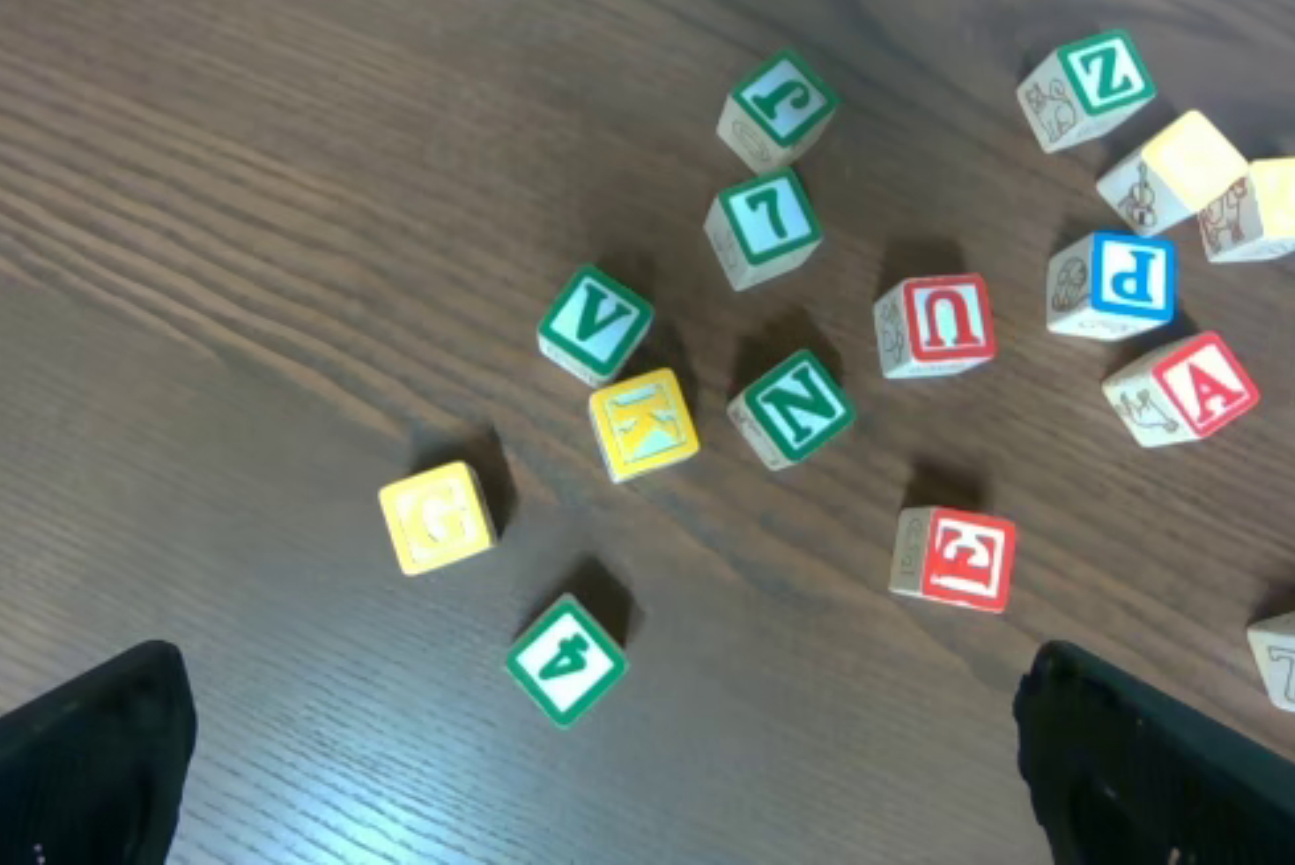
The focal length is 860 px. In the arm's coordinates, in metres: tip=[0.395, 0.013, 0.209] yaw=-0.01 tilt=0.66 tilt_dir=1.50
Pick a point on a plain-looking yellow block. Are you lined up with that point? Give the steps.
Plain-looking yellow block: pixel (429, 503)
Where the gripper would land if lowered vertically: (565, 608)
Offset right in the image: about -0.045 m
Offset up in the image: about 0.033 m
Image right, in the arm's axes = (cos(yaw), sin(yaw)) = (cos(-0.01), sin(-0.01)) = (1.000, -0.010)
Image up, in the arm's axes = (-sin(yaw), cos(yaw)) = (0.010, 1.000)
Move = offset right * image right + offset up * image up = -0.045 * (1.000, -0.010) + 0.033 * (0.010, 1.000) = (-0.045, 0.033) m
New position = tip + move = (0.395, 0.013) + (-0.045, 0.033) = (0.350, 0.046) m
Distance to move = sqrt((-0.045)^2 + 0.033^2) = 0.056 m
Lined up (within 0.02 m)? 0.056 >= 0.02, so no
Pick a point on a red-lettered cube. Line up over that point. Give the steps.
Red-lettered cube: pixel (952, 559)
Where the gripper would land if lowered vertically: (565, 608)
Offset right in the image: about 0.128 m
Offset up in the image: about 0.017 m
Image right, in the arm's axes = (cos(yaw), sin(yaw)) = (cos(-0.01), sin(-0.01)) = (1.000, -0.010)
Image up, in the arm's axes = (-sin(yaw), cos(yaw)) = (0.010, 1.000)
Move = offset right * image right + offset up * image up = 0.128 * (1.000, -0.010) + 0.017 * (0.010, 1.000) = (0.128, 0.016) m
New position = tip + move = (0.395, 0.013) + (0.128, 0.016) = (0.523, 0.029) m
Distance to move = sqrt(0.128^2 + 0.016^2) = 0.129 m
Lined up to begin with (within 0.02 m)? 0.129 >= 0.02, so no
